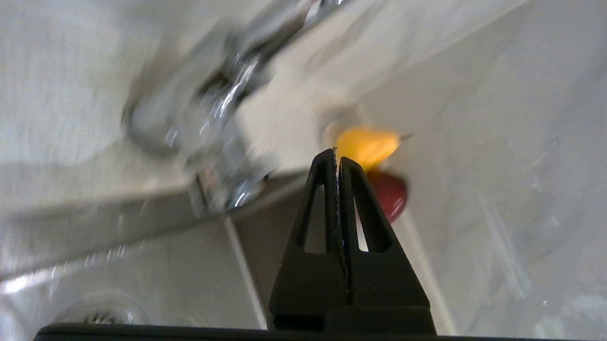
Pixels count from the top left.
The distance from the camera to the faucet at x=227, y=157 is 0.226 meters.
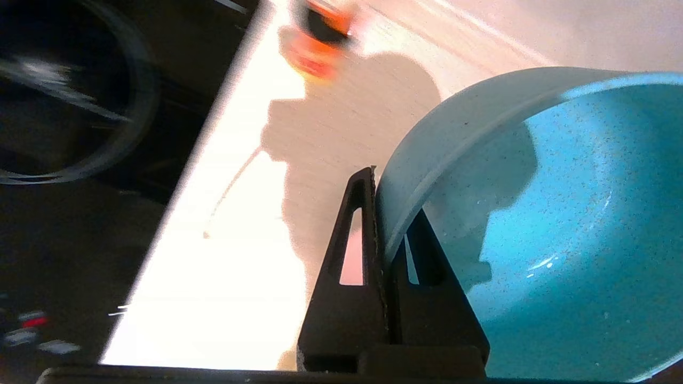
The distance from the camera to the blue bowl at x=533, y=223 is 0.153 meters.
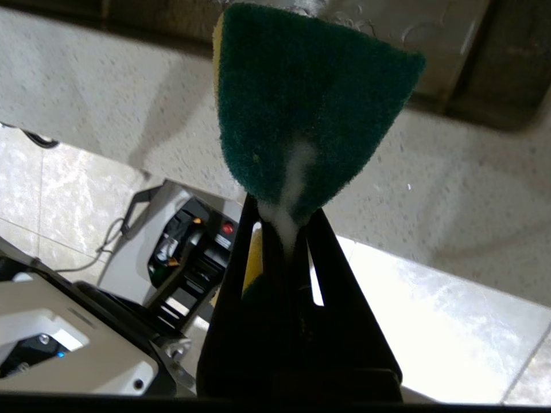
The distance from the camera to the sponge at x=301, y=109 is 0.093 meters.
